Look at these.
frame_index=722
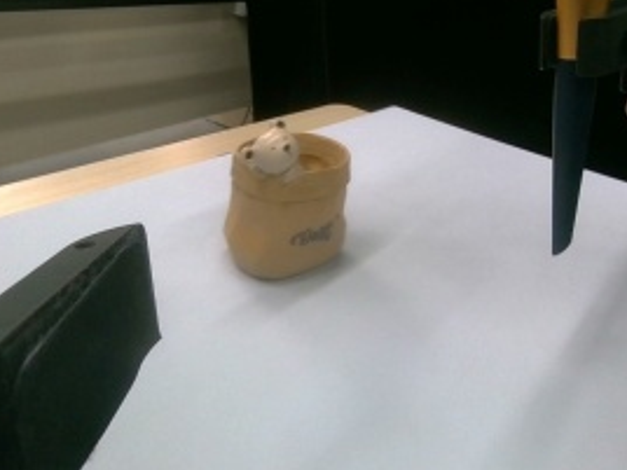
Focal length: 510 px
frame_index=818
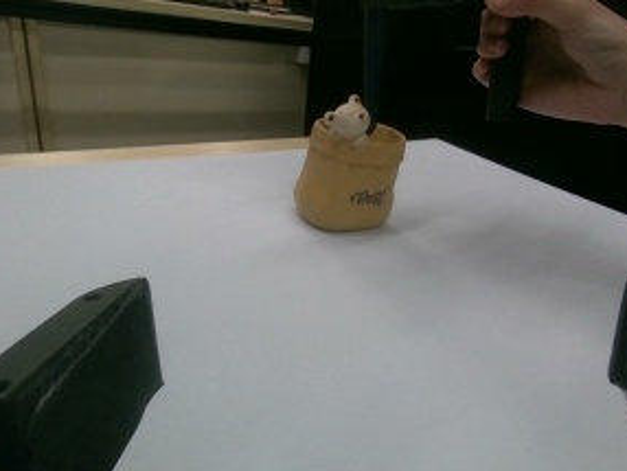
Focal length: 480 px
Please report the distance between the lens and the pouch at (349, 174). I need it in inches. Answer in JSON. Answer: {"answer_in": 14.2}
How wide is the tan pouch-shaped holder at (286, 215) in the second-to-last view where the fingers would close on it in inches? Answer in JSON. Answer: {"answer_in": 2.8}
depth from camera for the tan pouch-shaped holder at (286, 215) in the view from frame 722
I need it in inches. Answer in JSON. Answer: {"answer_in": 12.1}
